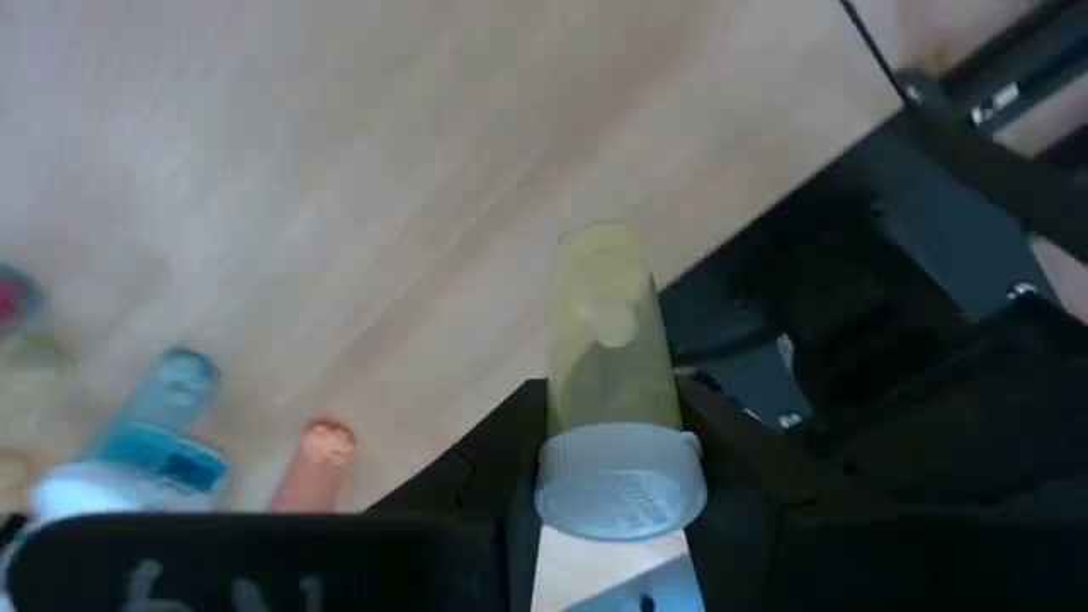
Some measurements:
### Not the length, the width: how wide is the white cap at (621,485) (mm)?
That'd be about 25 mm.

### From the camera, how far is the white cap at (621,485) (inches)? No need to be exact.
Maybe 3 in.

